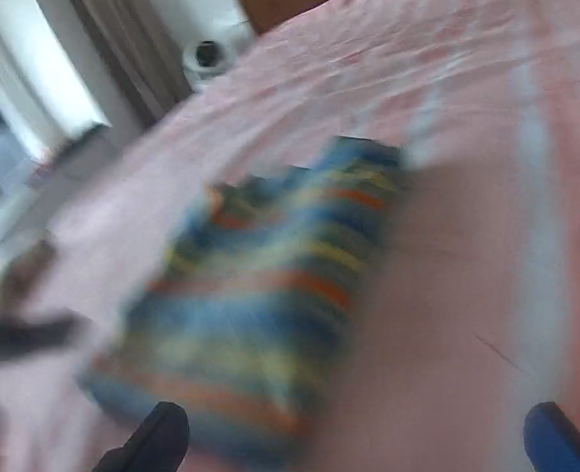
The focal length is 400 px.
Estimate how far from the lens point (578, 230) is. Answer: Around 17.6 cm
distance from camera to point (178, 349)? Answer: Around 24.3 cm
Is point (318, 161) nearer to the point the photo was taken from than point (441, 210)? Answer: No
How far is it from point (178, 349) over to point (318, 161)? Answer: Around 19.3 cm
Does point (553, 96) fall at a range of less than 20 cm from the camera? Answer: No
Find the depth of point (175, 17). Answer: Around 201.7 cm
